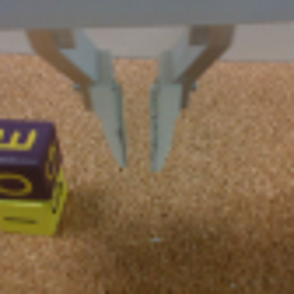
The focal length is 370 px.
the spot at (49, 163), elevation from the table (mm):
55
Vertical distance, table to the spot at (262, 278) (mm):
0
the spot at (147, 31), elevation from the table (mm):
25
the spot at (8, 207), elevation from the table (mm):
30
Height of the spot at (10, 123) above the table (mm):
69
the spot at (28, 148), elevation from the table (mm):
68
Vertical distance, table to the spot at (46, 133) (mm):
68
